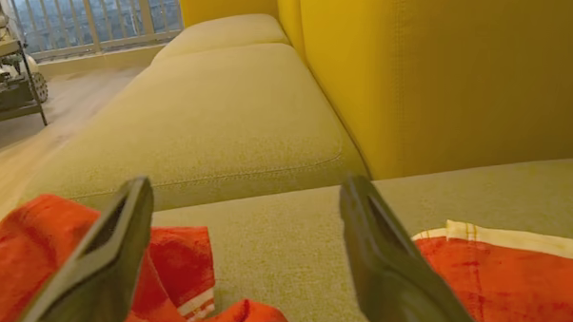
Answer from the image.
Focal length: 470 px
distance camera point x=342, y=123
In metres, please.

0.831 m.

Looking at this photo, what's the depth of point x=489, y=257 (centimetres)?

31.9 cm.

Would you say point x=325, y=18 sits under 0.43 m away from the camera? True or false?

False.

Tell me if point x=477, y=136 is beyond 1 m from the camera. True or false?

False.

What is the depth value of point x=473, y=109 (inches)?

22.7 in.

